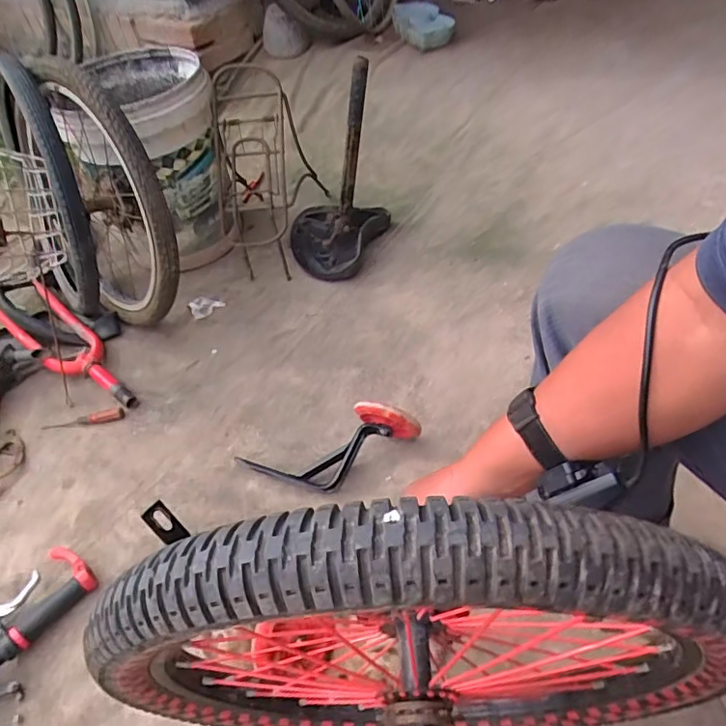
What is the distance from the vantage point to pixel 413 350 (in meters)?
1.017

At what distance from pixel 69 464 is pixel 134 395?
0.180m

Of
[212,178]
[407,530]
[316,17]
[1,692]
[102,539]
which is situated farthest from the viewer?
[316,17]

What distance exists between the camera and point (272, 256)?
122.1 cm

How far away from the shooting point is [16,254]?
3.087 ft

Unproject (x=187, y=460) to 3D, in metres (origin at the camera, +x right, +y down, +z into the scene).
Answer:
(-0.284, 0.157, 0.898)

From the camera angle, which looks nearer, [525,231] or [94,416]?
[94,416]

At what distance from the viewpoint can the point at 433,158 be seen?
4.249 feet

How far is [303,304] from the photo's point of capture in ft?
3.759

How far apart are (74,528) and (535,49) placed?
1408 mm

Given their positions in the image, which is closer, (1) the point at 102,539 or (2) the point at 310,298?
(1) the point at 102,539

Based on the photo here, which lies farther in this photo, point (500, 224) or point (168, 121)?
point (500, 224)

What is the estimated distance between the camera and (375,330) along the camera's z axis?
42.37 inches

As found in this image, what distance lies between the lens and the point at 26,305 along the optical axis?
48.64 inches

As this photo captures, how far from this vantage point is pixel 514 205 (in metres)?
1.173

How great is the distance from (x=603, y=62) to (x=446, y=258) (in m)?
0.622

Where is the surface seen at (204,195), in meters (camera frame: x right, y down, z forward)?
(-0.329, -0.347, 1.147)

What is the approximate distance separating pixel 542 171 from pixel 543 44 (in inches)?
15.52

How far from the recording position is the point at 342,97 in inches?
57.88

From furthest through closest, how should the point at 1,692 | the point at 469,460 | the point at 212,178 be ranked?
1. the point at 212,178
2. the point at 1,692
3. the point at 469,460

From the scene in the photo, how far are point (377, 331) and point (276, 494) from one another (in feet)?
1.255

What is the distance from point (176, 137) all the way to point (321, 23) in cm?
67.3

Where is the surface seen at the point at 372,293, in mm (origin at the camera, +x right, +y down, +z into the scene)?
(19, -141, 1132)
